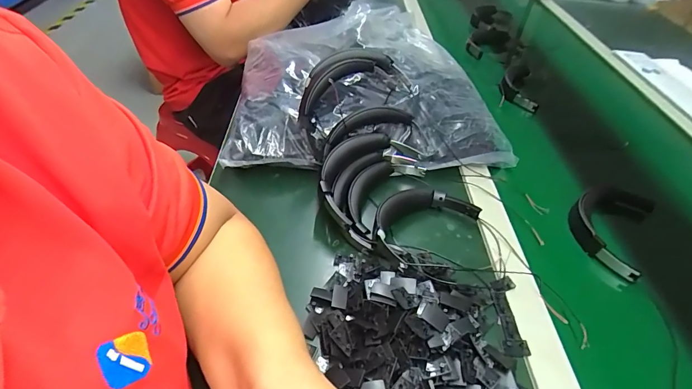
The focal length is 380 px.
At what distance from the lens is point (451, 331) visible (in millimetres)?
349

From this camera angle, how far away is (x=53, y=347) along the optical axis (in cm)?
16.3

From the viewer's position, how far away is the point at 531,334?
0.377 metres

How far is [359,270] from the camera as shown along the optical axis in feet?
1.368

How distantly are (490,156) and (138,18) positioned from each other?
0.778m

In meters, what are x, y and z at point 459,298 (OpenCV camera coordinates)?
(0.113, 0.104, 0.384)

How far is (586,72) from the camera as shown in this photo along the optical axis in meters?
1.038

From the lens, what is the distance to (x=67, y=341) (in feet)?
0.552

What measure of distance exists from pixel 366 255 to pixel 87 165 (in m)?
0.305

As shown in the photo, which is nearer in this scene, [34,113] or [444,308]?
[34,113]

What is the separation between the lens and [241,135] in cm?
49.6

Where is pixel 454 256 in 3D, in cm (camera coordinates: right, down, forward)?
(12.8, 7.3, 45.4)

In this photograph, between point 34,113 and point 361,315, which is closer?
point 34,113

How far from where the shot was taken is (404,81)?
538mm

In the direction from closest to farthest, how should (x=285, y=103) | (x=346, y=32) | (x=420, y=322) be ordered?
(x=420, y=322)
(x=285, y=103)
(x=346, y=32)

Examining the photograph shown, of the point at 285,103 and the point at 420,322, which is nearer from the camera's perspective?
the point at 420,322

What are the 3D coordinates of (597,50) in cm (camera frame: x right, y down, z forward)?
(61.5, -35.3, 94.0)

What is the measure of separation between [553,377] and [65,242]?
388mm

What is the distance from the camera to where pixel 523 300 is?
40.7 cm

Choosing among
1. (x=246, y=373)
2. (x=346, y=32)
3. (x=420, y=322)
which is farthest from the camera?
(x=346, y=32)

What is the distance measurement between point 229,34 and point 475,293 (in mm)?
688

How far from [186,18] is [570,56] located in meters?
0.977

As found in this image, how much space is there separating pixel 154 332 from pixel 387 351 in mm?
202
